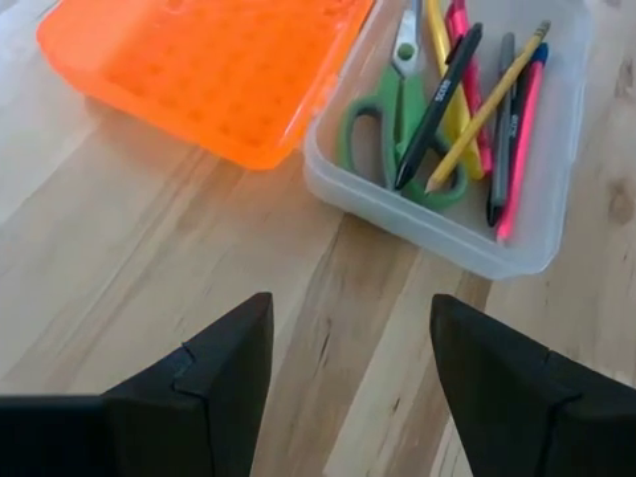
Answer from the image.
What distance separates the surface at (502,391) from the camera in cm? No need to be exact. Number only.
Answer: 7
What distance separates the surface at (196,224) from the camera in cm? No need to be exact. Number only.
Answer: 21
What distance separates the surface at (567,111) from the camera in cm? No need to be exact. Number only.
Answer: 25
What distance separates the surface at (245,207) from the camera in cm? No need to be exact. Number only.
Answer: 22
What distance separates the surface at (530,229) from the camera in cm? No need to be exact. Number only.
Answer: 22
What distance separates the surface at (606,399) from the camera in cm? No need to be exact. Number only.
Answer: 6
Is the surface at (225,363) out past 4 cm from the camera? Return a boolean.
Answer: True
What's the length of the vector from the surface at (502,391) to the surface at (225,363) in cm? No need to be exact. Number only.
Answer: 5
